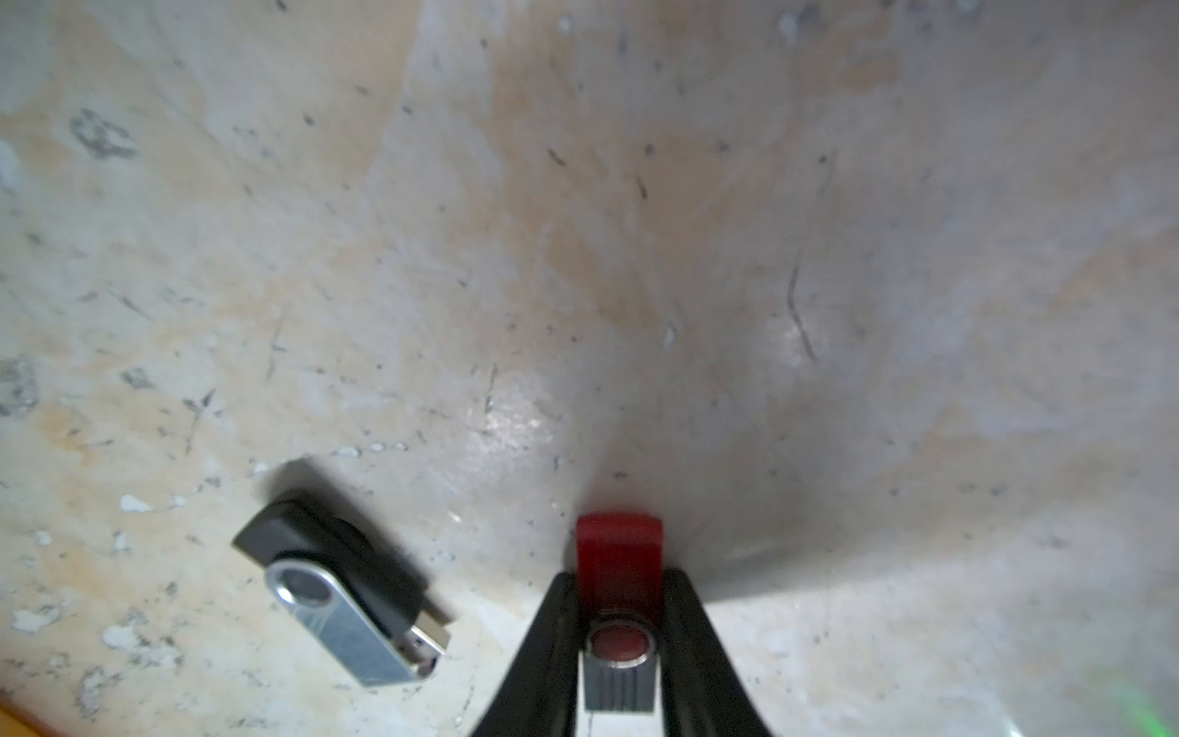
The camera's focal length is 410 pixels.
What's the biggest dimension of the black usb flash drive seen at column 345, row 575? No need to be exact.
5 centimeters
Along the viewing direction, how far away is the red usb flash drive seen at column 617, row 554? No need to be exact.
8 centimeters
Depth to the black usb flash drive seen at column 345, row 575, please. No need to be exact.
8 centimeters
